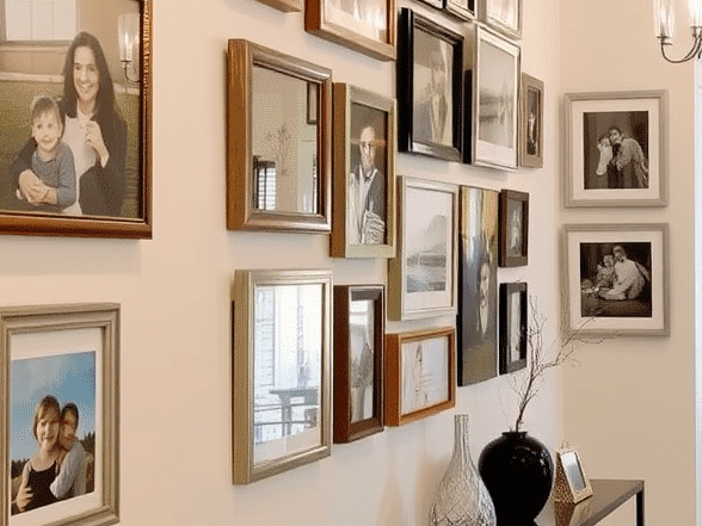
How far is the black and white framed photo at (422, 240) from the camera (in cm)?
422.3
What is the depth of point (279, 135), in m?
3.176
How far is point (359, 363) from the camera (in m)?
3.686
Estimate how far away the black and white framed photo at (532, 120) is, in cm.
564.5
